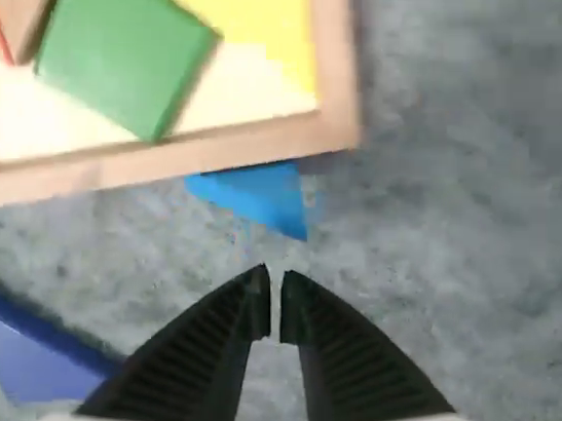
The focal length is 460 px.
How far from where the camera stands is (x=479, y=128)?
133 mm

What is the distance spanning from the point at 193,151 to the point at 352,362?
2.87 inches

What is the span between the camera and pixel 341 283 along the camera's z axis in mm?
158

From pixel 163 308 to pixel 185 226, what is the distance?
3.4 centimetres

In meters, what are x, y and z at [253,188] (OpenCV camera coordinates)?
(-0.008, -0.007, 0.139)

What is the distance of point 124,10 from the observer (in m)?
0.116

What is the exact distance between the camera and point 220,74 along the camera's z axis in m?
0.128

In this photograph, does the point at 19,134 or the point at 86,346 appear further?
the point at 86,346

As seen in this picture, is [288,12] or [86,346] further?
[86,346]

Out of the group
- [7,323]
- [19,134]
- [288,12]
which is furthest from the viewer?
[7,323]

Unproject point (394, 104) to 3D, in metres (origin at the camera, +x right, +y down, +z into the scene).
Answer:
(0.033, -0.031, 0.132)

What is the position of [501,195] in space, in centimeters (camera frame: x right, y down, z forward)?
(6.9, -0.5, 14.2)

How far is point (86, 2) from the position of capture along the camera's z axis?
0.116 m

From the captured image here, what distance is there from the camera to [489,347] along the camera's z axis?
0.164m

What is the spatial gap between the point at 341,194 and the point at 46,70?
8.8 centimetres

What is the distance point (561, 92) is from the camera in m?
0.127

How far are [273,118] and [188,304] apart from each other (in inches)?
2.96

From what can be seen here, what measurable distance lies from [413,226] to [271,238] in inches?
1.83

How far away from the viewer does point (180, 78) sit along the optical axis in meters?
0.123

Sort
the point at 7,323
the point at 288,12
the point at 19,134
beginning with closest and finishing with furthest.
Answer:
the point at 288,12 → the point at 19,134 → the point at 7,323

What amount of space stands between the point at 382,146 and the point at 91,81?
0.270ft

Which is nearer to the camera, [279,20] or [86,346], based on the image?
[279,20]

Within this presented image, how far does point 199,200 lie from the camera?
0.149 m
